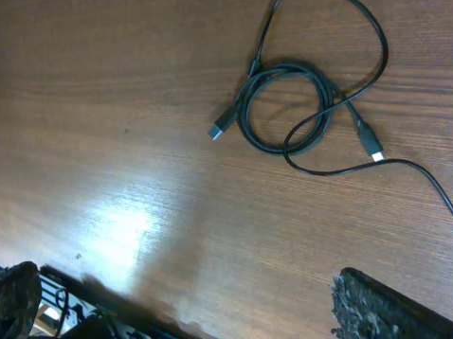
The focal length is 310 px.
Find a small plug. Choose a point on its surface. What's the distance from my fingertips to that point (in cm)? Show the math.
Where the fingertips would meet: at (190, 281), depth ≈ 9.5 cm
Small plug: at (369, 139), depth ≈ 26.2 cm
Ahead = object depth - fingertip depth = 26.2 - 9.5 = 16.7 cm
Right of the fingertips ≈ 15.3 cm
Down from the fingertips ≈ -5.9 cm
Total distance = sqrt(ahead^2 + right^2 + down^2) = sqrt(16.7^2 + 15.3^2 + (-5.9)^2) = 23.4 cm
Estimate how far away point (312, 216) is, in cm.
30.6
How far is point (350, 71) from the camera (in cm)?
26.6
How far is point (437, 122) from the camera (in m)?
0.240
